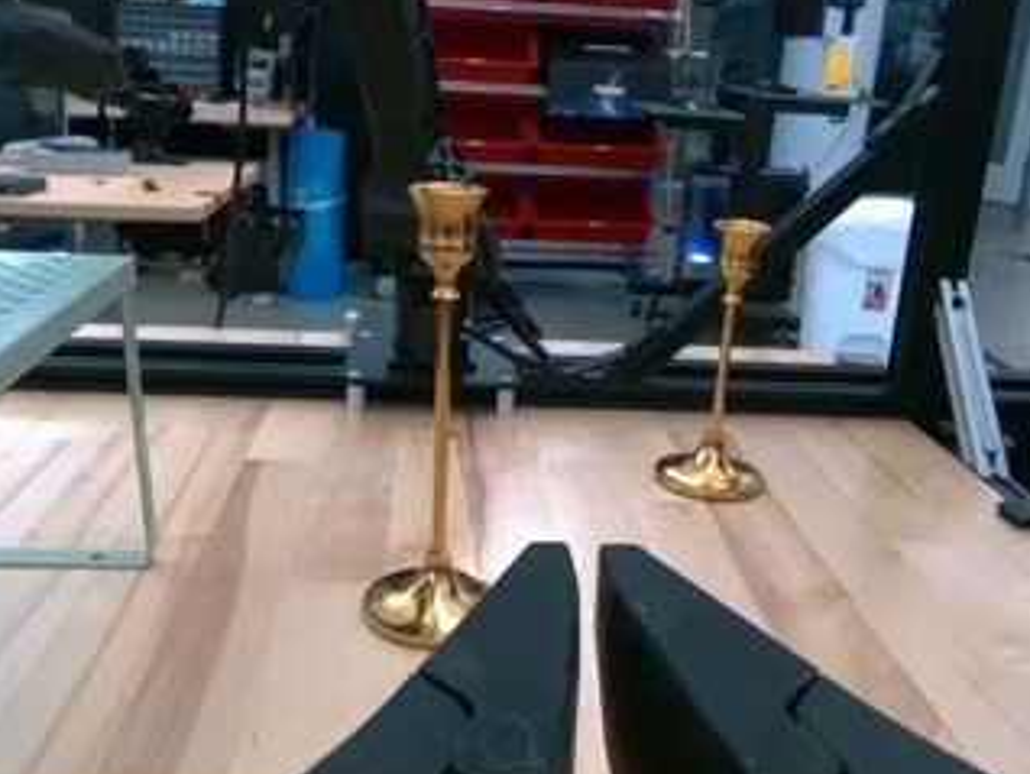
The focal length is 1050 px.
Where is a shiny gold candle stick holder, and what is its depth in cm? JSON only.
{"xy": [416, 600], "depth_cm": 47.4}
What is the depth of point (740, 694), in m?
0.07
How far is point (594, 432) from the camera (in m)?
0.72
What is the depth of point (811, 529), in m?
0.59
